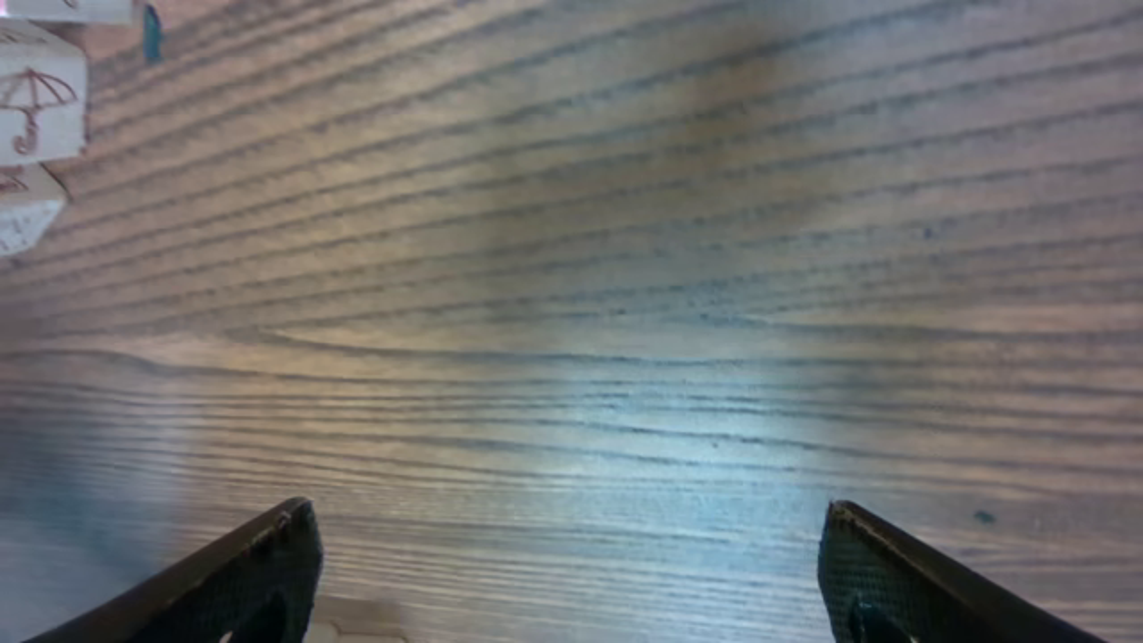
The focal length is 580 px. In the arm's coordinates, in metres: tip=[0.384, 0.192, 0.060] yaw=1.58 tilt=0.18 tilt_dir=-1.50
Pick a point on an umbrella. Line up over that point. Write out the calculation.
Umbrella: pixel (33, 91)
Spot straight below the gripper: (613, 345)
Offset right in the picture ≈ -0.143 m
Offset up in the picture ≈ 0.061 m
Picture right, in the arm's axes = (cos(yaw), sin(yaw)) = (cos(1.58), sin(1.58)) = (-0.009, 1.000)
Picture up, in the arm's axes = (-sin(yaw), cos(yaw)) = (-1.000, -0.009)
Move = offset right × picture right + offset up × picture up = -0.143 × (-0.009, 1.000) + 0.061 × (-1.000, -0.009) = (-0.060, -0.144) m
New position = tip + move = (0.384, 0.192) + (-0.060, -0.144) = (0.324, 0.048) m
Length of the move = √((-0.060)² + (-0.144)²) = 0.156 m
Lined up before the move (within 0.02 m)? 0.156 ≥ 0.02, so no
